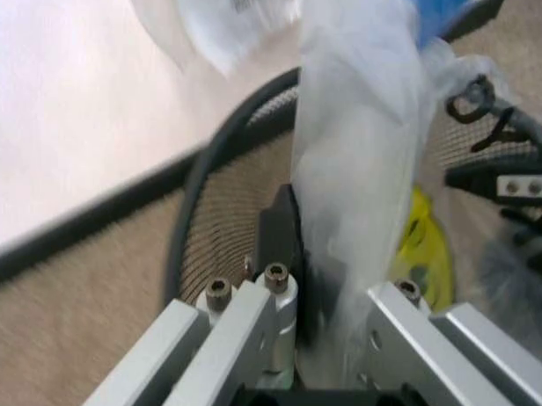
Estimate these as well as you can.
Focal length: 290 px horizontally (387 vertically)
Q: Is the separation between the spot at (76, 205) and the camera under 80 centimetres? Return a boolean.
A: true
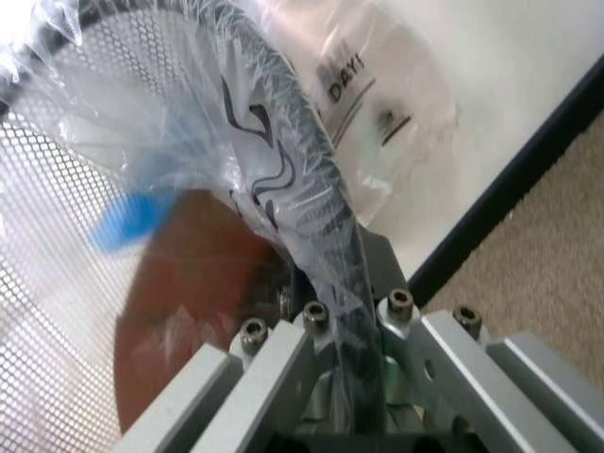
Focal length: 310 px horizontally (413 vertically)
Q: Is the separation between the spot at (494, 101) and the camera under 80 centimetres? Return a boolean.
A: true
